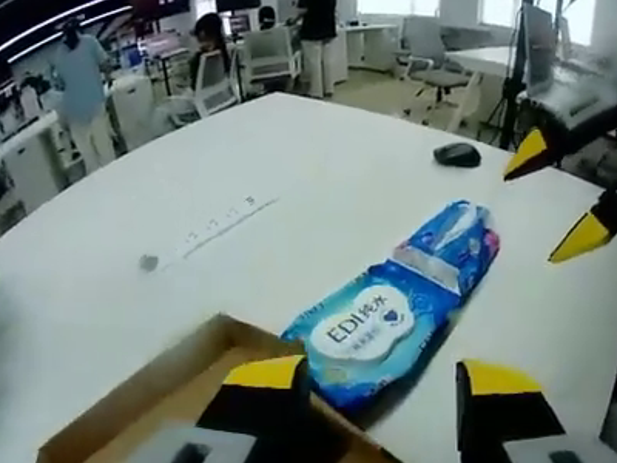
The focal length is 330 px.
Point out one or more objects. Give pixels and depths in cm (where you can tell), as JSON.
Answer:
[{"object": "white round worktop", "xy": [230, 226], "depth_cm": 52.6}, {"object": "brown cardboard shoe box", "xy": [130, 434]}]

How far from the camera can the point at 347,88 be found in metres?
3.636

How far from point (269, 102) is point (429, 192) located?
73.6 cm

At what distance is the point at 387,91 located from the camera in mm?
3399

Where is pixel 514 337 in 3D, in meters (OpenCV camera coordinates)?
(0.219, 0.123, 0.292)

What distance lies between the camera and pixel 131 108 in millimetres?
2442

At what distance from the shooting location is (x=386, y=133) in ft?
2.437

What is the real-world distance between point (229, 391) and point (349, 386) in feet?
0.639

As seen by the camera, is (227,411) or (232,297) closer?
(227,411)

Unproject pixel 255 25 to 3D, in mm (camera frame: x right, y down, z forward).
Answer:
(-714, -2224, 3062)

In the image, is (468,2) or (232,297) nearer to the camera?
(232,297)

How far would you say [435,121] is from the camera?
8.586 feet

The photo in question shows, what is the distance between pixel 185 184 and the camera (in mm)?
663

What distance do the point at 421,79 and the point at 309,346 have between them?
2.700 metres

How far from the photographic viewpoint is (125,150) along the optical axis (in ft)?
8.456

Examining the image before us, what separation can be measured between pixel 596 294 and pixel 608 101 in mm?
297

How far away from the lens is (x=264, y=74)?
115.03 inches
